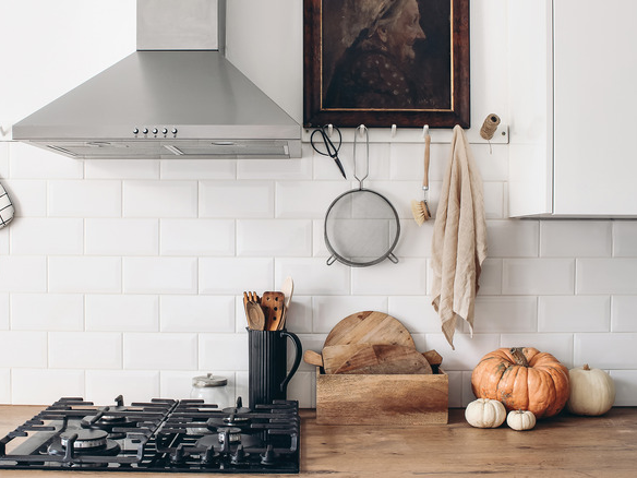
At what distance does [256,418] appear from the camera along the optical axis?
1.48m

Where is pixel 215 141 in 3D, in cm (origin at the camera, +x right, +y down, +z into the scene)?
(-24, -22, 139)

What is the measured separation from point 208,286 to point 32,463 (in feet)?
2.23

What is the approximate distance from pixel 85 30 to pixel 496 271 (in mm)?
1395

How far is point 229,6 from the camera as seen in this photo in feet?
5.83

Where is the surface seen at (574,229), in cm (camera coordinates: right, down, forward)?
(74, -3, 183)

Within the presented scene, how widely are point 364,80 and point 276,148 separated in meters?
0.36

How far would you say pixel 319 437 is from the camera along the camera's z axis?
149 centimetres

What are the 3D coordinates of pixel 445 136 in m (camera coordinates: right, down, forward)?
(0.37, -0.29, 1.79)

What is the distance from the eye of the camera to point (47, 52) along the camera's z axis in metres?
1.76

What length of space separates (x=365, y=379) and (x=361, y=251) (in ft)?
1.20

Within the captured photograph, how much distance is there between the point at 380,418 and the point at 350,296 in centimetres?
36

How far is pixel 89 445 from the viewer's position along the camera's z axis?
1307 millimetres

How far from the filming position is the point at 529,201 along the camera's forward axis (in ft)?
5.36

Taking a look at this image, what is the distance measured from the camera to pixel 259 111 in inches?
54.4

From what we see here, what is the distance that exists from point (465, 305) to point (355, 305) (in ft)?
1.02

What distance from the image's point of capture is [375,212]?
5.80ft

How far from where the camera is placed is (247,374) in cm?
177
